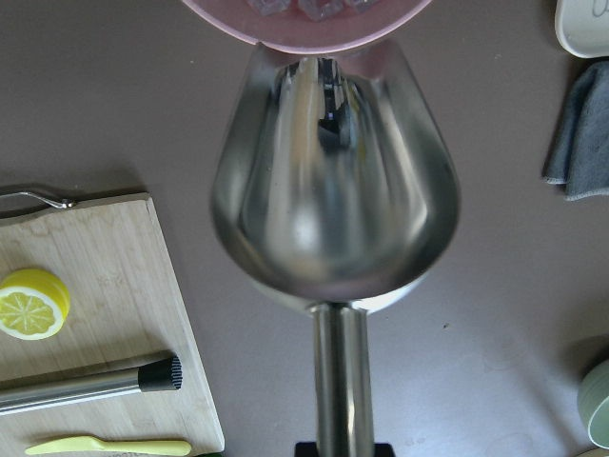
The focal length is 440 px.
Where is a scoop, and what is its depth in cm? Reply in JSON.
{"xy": [335, 197], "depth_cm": 14.4}
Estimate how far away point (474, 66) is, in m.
0.359
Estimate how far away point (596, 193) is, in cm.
41.8
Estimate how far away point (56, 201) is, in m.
0.360
